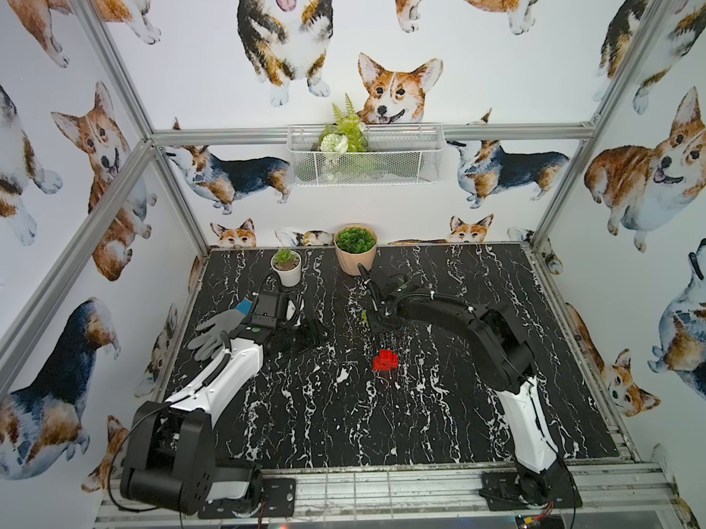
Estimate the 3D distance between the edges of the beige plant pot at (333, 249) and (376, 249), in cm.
13.1
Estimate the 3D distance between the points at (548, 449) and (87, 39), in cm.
125.0
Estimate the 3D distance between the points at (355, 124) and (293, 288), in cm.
53.4
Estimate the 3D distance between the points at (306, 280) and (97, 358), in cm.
58.1
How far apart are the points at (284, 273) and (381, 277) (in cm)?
36.9
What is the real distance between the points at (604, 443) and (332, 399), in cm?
65.4
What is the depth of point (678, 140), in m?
0.74
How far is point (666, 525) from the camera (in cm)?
72.4
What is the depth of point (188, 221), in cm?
114.2
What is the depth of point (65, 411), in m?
0.66
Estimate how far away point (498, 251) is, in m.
1.24
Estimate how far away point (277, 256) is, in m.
1.09
